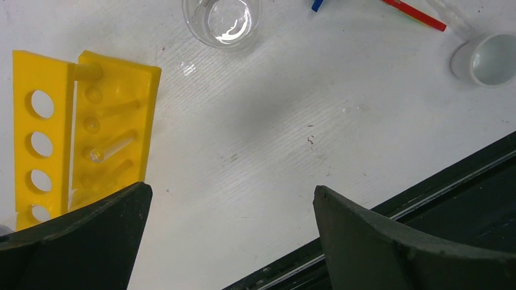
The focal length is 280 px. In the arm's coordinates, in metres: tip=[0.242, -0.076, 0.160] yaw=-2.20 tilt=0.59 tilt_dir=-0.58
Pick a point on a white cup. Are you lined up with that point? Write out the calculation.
White cup: at (484, 59)
Going straight down, the gripper lands at: (241, 131)
Error right in the picture ≈ 0.224 m
Error up in the picture ≈ 0.073 m
Picture right, in the arm's axes = (cos(yaw), sin(yaw)) = (cos(-2.20), sin(-2.20)) = (-0.589, -0.808)
Picture up, in the arm's axes = (-sin(yaw), cos(yaw)) = (0.808, -0.589)
Move = error right · picture right + error up · picture up = 0.224 · (-0.589, -0.808) + 0.073 · (0.808, -0.589) = (-0.073, -0.224) m
New position = tip + move = (0.242, -0.076) + (-0.073, -0.224) = (0.169, -0.300) m
Distance to move = √((-0.073)² + (-0.224)²) = 0.236 m
Lined up (within 0.02 m)? 0.236 ≥ 0.02, so no
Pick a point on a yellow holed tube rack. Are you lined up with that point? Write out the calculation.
Yellow holed tube rack: at (117, 82)
Going straight down, the gripper lands at: (241, 131)
Error right in the picture ≈ -0.121 m
Error up in the picture ≈ 0.051 m
Picture right, in the arm's axes = (cos(yaw), sin(yaw)) = (cos(-2.20), sin(-2.20)) = (-0.589, -0.808)
Picture up, in the arm's axes = (-sin(yaw), cos(yaw)) = (0.808, -0.589)
Move = error right · picture right + error up · picture up = -0.121 · (-0.589, -0.808) + 0.051 · (0.808, -0.589) = (0.112, 0.068) m
New position = tip + move = (0.242, -0.076) + (0.112, 0.068) = (0.354, -0.008) m
Distance to move = √(0.112² + 0.068²) = 0.131 m
Lined up (within 0.02 m)? 0.131 ≥ 0.02, so no
